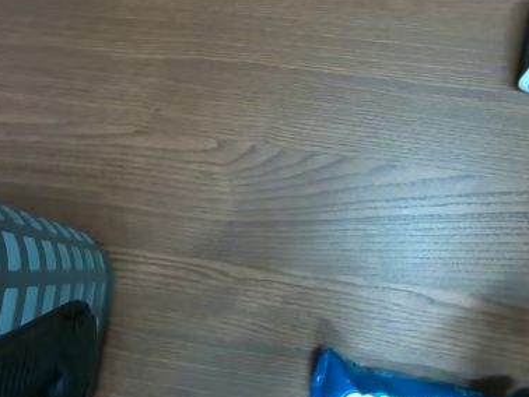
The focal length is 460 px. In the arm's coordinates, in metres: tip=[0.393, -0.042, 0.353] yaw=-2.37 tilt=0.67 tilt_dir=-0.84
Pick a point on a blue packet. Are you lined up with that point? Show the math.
Blue packet: at (370, 392)
Going straight down, the gripper lands at: (316, 280)
Error right in the picture ≈ 0.048 m
Error up in the picture ≈ -0.093 m
Picture right, in the arm's axes = (cos(yaw), sin(yaw)) = (cos(-2.37), sin(-2.37)) = (-0.717, -0.697)
Picture up, in the arm's axes = (-sin(yaw), cos(yaw)) = (0.697, -0.717)
Move = error right × picture right + error up × picture up = 0.048 × (-0.717, -0.697) + (-0.093) × (0.697, -0.717) = (-0.099, 0.033) m
New position = tip + move = (0.393, -0.042) + (-0.099, 0.033) = (0.294, -0.009) m
Length of the move = √((-0.099)² + 0.033²) = 0.104 m
Lined up (within 0.02 m)? 0.104 ≥ 0.02, so no
